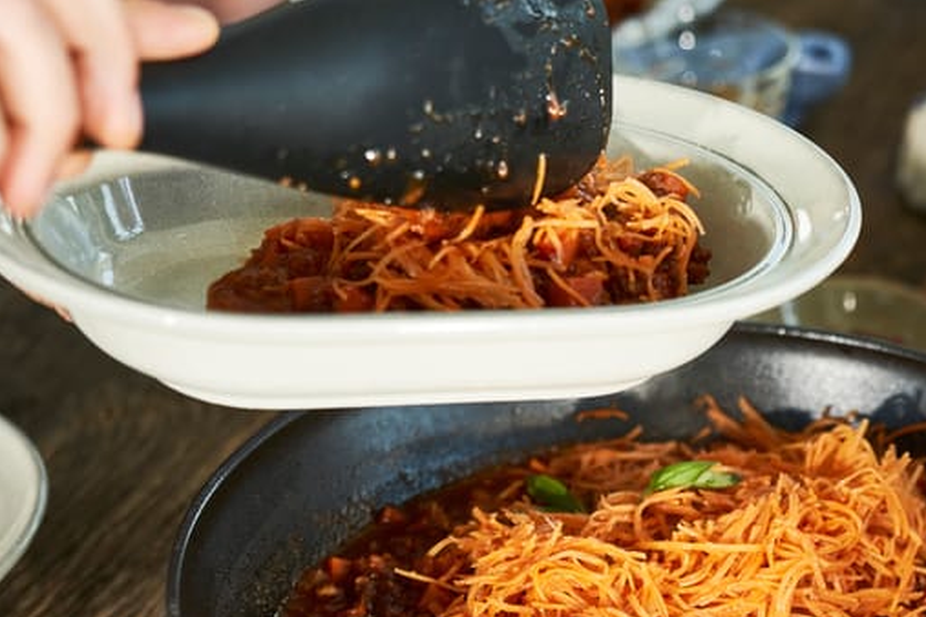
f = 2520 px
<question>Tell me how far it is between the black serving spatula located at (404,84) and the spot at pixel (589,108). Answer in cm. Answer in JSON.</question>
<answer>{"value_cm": 6.2}</answer>
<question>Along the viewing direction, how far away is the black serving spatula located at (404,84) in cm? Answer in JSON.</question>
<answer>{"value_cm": 73.5}</answer>
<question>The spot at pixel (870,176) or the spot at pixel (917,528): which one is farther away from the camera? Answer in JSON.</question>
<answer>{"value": "spot at pixel (870,176)"}</answer>
